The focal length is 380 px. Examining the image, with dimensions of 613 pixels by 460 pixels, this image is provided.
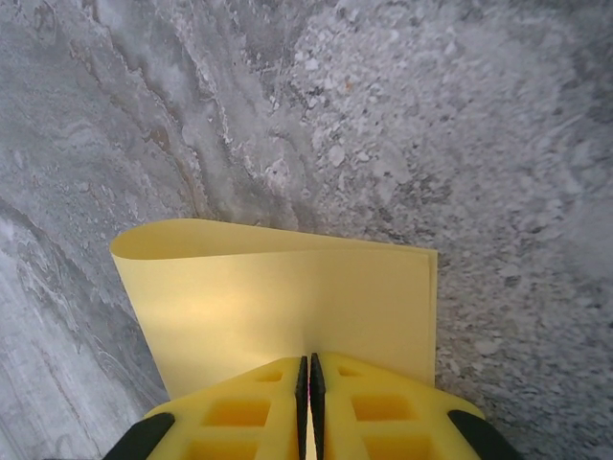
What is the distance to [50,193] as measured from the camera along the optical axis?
0.190m

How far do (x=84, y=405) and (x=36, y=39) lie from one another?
0.213 meters

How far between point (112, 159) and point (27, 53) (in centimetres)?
8.1

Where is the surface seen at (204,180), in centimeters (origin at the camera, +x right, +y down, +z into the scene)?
(-3.0, -1.4, 10.7)

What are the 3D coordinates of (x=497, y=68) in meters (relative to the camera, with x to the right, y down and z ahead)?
(0.029, -0.024, 0.056)

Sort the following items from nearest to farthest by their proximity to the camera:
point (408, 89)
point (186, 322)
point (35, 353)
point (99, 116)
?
point (408, 89) < point (186, 322) < point (99, 116) < point (35, 353)

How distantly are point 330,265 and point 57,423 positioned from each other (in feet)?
1.106

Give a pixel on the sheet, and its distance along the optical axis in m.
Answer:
(288, 298), 0.088 m

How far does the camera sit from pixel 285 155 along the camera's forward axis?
86 mm

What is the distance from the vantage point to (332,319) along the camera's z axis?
8.4 cm

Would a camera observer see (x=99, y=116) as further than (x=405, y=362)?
Yes

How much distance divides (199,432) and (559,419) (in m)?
0.059

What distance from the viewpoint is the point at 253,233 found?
0.096 m

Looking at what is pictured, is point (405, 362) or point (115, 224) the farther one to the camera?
point (115, 224)

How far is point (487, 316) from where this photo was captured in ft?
0.214

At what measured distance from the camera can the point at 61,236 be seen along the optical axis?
0.634ft

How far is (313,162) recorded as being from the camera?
81 mm

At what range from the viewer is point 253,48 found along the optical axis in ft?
0.278
